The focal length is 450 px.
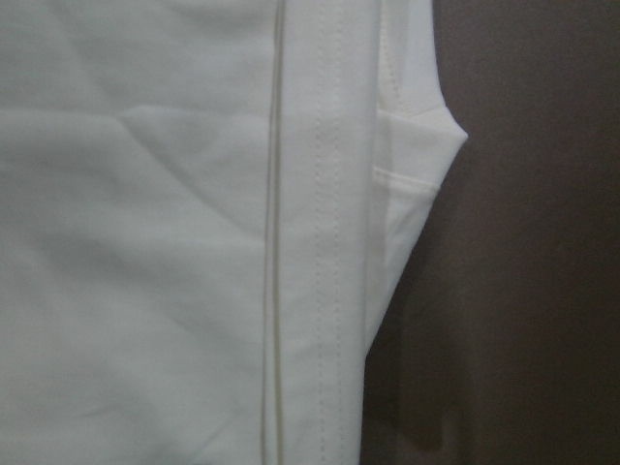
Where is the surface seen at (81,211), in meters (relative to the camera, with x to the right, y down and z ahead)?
(-0.075, -0.006, 0.147)

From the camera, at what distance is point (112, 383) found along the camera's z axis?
146 millimetres

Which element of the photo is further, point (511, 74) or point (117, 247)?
point (511, 74)

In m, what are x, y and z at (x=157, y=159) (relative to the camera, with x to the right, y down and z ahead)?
(-0.052, -0.024, 0.151)

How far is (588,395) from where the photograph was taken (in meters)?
0.172

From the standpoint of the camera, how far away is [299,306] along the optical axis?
0.501 feet

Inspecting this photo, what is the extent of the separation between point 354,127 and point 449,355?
9.0 cm

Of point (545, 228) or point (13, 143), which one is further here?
point (545, 228)

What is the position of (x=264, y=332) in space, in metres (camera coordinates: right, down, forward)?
(-0.016, 0.035, 0.154)

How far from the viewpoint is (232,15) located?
0.510 ft

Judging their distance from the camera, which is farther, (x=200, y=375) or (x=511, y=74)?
(x=511, y=74)

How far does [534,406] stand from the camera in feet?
0.554

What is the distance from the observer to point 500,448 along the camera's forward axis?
6.56 inches

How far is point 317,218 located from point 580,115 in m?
0.113

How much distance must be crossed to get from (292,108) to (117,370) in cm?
10.6

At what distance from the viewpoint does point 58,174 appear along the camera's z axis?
14.7 cm

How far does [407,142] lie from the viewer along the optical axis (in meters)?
0.162

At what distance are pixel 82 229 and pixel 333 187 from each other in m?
0.085

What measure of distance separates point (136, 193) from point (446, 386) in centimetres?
13.0

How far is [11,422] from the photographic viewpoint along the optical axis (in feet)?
0.465

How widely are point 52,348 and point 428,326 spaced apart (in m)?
0.128
